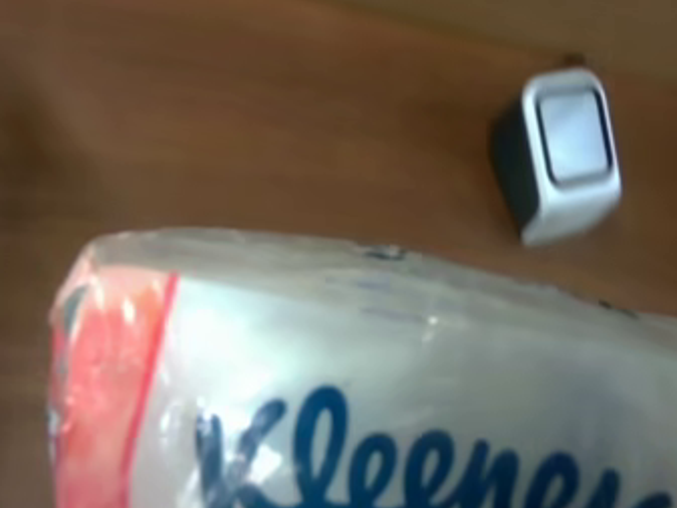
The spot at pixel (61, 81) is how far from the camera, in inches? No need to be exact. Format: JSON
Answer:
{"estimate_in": 21}
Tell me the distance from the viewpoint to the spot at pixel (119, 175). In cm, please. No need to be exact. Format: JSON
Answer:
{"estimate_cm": 51}
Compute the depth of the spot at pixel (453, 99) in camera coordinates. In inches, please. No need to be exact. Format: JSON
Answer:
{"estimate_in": 25}
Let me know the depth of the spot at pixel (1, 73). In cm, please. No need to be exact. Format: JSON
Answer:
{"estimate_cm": 52}
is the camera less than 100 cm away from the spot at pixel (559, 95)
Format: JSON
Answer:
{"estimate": true}
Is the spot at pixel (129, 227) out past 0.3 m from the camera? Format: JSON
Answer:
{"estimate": true}
